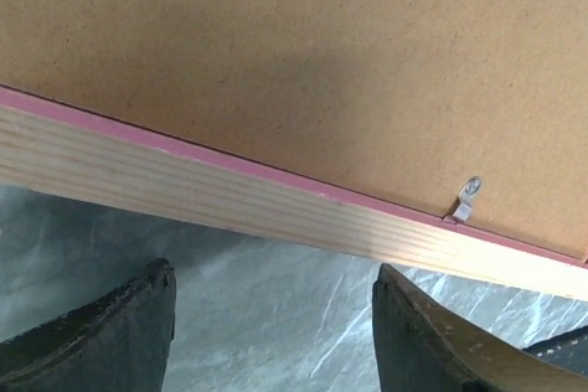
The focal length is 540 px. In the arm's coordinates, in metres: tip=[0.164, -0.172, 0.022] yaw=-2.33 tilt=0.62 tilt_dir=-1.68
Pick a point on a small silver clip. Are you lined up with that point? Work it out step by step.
Small silver clip: at (462, 211)
Going straight down, the gripper lands at: (249, 243)
Offset right in the image ~ 0.074 m
Offset up in the image ~ -0.002 m
Image right, in the arm's axes = (cos(yaw), sin(yaw)) = (cos(-2.33), sin(-2.33)) = (-0.688, -0.725)
Image up, in the arm's axes = (-sin(yaw), cos(yaw)) = (0.725, -0.688)
Move = offset right * image right + offset up * image up = 0.074 * (-0.688, -0.725) + (-0.002) * (0.725, -0.688) = (-0.052, -0.052) m
Target = tip + move = (0.164, -0.172) + (-0.052, -0.052) = (0.112, -0.224) m
Length of the move = sqrt((-0.052)**2 + (-0.052)**2) = 0.074 m
Lined up (within 0.02 m)? 0.074 >= 0.02, so no
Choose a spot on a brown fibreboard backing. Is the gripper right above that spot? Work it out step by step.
Brown fibreboard backing: at (396, 50)
Going straight down, the gripper lands at: (249, 243)
Offset right in the image ~ 0.038 m
Offset up in the image ~ 0.056 m
Image right, in the arm's axes = (cos(yaw), sin(yaw)) = (cos(-2.33), sin(-2.33)) = (-0.688, -0.725)
Image up, in the arm's axes = (-sin(yaw), cos(yaw)) = (0.725, -0.688)
Move = offset right * image right + offset up * image up = 0.038 * (-0.688, -0.725) + 0.056 * (0.725, -0.688) = (0.014, -0.066) m
Target = tip + move = (0.164, -0.172) + (0.014, -0.066) = (0.178, -0.238) m
Length of the move = sqrt(0.014**2 + (-0.066)**2) = 0.067 m
Lined up (within 0.02 m)? 0.067 >= 0.02, so no
